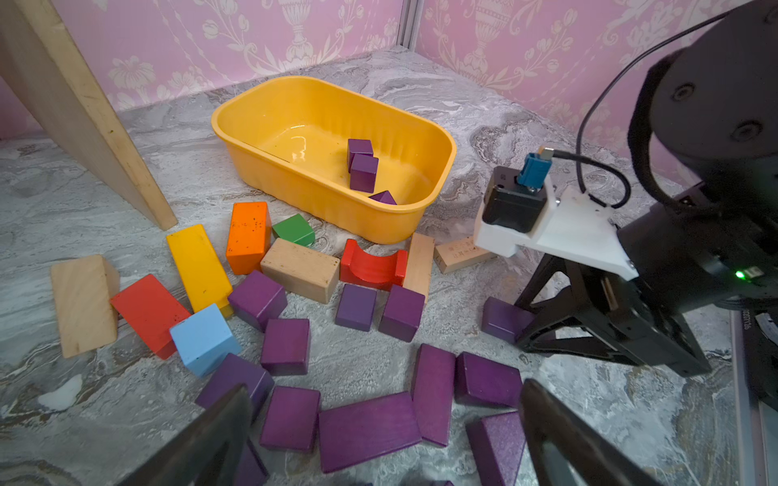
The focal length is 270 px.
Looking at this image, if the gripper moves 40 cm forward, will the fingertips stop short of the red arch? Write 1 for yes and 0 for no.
0

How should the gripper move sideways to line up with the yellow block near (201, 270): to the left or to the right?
left

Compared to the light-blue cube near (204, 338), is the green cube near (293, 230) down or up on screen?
up

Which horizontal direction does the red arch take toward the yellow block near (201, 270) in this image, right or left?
left

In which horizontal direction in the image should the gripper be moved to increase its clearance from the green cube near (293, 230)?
right

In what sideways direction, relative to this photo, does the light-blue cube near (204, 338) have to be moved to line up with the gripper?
right

